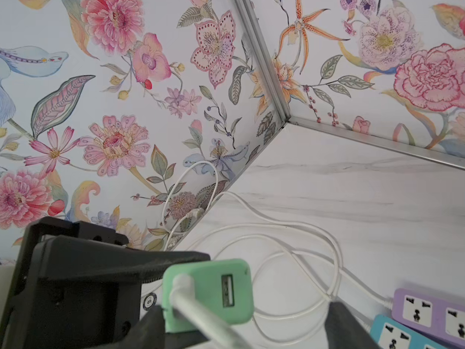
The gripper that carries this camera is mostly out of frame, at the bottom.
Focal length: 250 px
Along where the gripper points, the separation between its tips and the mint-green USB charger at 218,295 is 11 millimeters.
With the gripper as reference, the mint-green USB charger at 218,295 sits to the left.
